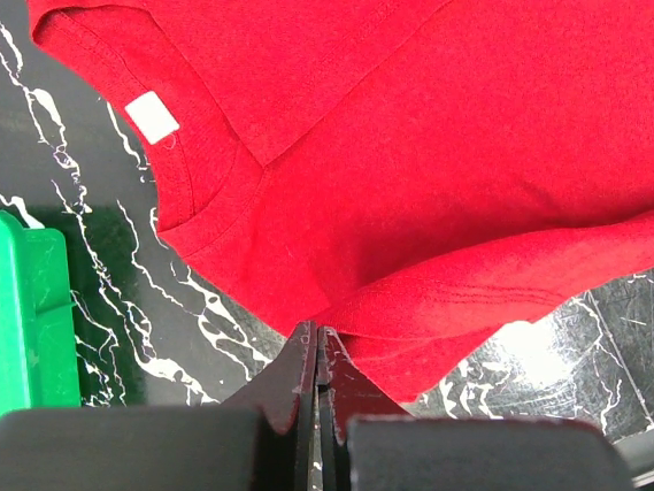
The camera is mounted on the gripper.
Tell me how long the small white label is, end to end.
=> 1.1 in
